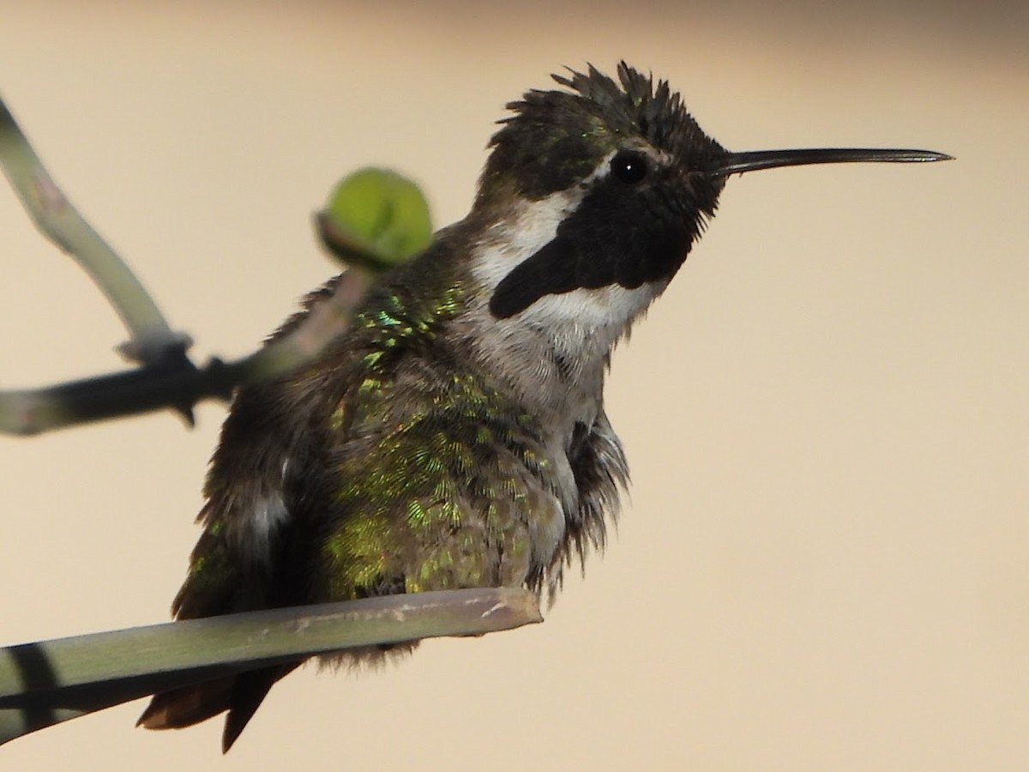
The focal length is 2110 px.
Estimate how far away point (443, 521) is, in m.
0.16
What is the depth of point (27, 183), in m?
0.10
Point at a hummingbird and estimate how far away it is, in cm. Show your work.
Pixel: (466, 382)
Edges: (164, 722), (695, 123)
Span in the image = √((695 − 164)² + (722 − 123)²) = 800 px
True span ≈ 6.4 cm
Distance from the camera = focal length × true span / span in the image = 2110 × 6.4 / 800 = 16.9 cm
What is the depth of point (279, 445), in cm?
16.4
